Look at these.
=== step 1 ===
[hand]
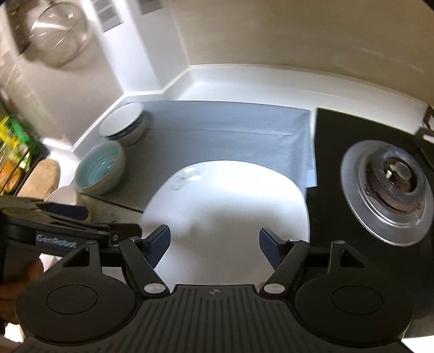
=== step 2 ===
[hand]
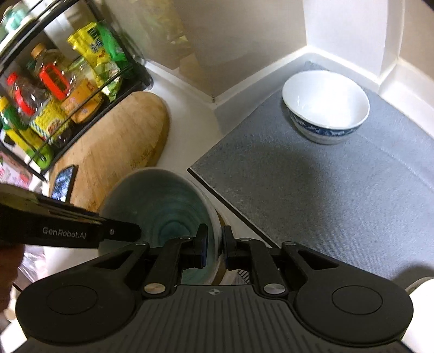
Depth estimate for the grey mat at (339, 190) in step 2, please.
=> Approximately 21.0 centimetres
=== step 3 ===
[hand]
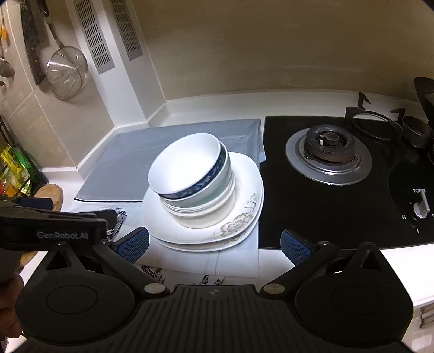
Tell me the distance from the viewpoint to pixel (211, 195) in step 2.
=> Approximately 25.8 centimetres
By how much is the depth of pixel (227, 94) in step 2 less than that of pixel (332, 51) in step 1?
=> 6.5 centimetres
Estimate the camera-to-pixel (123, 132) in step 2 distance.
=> Approximately 36.8 centimetres
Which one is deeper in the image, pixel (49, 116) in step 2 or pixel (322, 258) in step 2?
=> Pixel (49, 116) in step 2
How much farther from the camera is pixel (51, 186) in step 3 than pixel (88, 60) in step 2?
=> 23.9 centimetres
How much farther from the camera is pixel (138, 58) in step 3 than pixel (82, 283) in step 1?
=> 48.8 centimetres
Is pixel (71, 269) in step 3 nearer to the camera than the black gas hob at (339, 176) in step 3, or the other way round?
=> Pixel (71, 269) in step 3
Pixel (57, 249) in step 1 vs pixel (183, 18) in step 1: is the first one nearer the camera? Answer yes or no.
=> Yes
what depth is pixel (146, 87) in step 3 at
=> Approximately 60.0 centimetres
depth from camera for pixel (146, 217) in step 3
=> Approximately 33.7 centimetres
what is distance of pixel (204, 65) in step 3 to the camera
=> Approximately 58.4 centimetres
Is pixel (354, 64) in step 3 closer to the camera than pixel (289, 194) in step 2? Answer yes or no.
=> No
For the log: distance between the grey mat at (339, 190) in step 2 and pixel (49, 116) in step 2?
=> Approximately 59.2 centimetres
